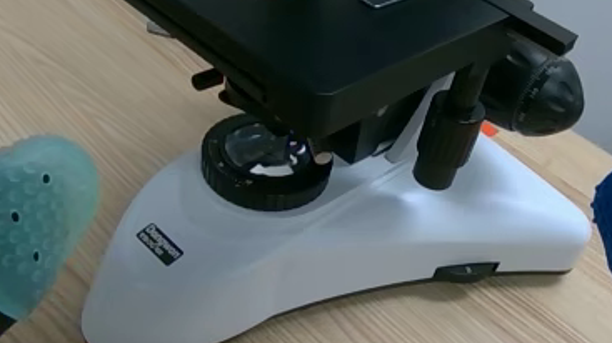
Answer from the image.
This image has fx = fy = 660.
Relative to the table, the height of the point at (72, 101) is 0.0 cm.
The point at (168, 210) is 6.3 cm above the table.
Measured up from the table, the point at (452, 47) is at 18.3 cm.
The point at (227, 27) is 18.0 cm above the table.
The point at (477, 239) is 4.3 cm above the table.
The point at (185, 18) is 17.4 cm above the table.
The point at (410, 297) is 0.0 cm above the table.
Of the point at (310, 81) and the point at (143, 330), the point at (143, 330) is lower.
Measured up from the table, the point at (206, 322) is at 3.4 cm.
